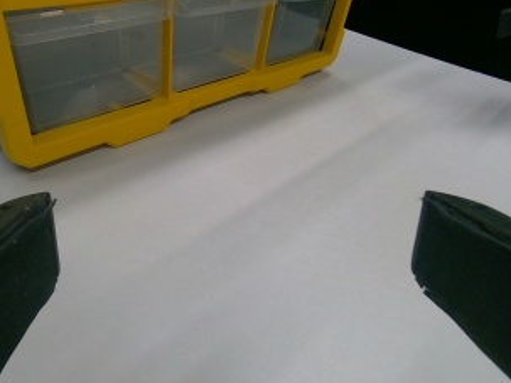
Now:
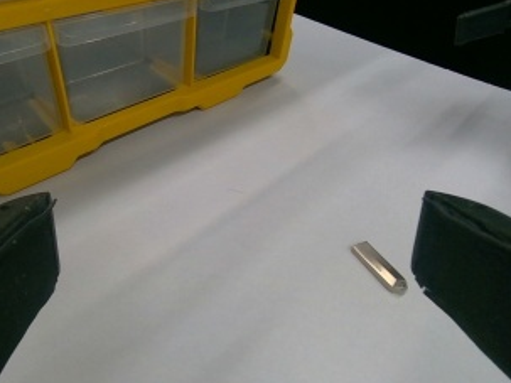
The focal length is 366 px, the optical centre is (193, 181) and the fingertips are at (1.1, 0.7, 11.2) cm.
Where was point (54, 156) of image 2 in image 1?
[155, 116]
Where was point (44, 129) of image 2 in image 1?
[144, 94]
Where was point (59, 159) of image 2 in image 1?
[158, 120]
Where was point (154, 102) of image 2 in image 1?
[232, 80]
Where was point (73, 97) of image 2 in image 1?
[173, 66]
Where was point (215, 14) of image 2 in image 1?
[286, 7]
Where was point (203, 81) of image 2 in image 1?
[269, 68]
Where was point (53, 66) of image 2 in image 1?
[166, 34]
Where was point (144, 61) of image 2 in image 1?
[214, 50]
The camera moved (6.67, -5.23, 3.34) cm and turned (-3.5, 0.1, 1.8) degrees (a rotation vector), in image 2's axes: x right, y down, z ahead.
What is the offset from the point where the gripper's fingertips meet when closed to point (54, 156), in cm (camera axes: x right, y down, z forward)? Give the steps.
In image 1: (155, 116)
Lens distortion: small
With the camera's turn undone = (155, 116) rotated by (3.5, -0.1, -1.8) degrees = (151, 94)
Disparity in x = 151 - 54 = 97 px
Pixels from centre = 151 - 193 = -42 px
Depth = (focal length * move right - pixels from centre * move ahead) / disparity = (366 * 6.67 - (-42) * 3.34) / 97 = (2441.22 - (-140.28)) / 97 = 2581.5 / 97 = 26.6 cm
Right of the camera = (x - centre x) * depth / focal length = (54 - 193) * 26.6 / 366 = -10.1 cm
Down from the camera = (y - centre y) * depth / focal length = (156 - 181) * 26.6 / 366 = -1.8 cm
Offset = (right, down, depth) - fingertips = (-10.1, -1.8, 26.6) - (1.1, 0.7, 11.2) = (-11.2, -2.5, 15.4) cm
Between the fingers? no
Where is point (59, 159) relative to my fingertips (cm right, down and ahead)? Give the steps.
In image 1: (158, 120)
Lens distortion: small
With the camera's turn undone = (158, 120) rotated by (3.5, -0.1, -1.8) degrees = (155, 98)
Disparity in x = 155 - 59 = 96 px
Pixels from centre = 155 - 193 = -38 px
Depth = (focal length * move right - pixels from centre * move ahead) / disparity = (366 * 6.67 - (-38) * 3.34) / 96 = (2441.22 - (-126.92)) / 96 = 2568.14 / 96 = 26.8 cm
Right of the camera = (x - centre x) * depth / focal length = (59 - 193) * 26.8 / 366 = -9.8 cm
Down from the camera = (y - centre y) * depth / focal length = (159 - 181) * 26.8 / 366 = -1.6 cm
Offset = (right, down, depth) - fingertips = (-9.8, -1.6, 26.8) - (1.1, 0.7, 11.2) = (-10.9, -2.3, 15.6) cm
Between the fingers? no
